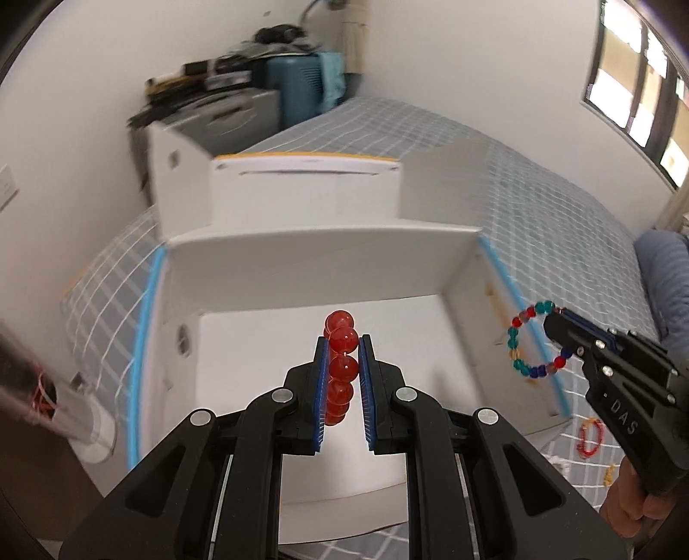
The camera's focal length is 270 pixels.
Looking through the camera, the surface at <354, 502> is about 19.2 cm away.
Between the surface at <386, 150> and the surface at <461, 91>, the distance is 56.2 cm.
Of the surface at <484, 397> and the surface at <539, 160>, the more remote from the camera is the surface at <539, 160>.
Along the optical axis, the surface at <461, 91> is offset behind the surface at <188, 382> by 59.8 cm.
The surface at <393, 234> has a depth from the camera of 25.4 cm.
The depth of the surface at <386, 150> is 71.5 cm.
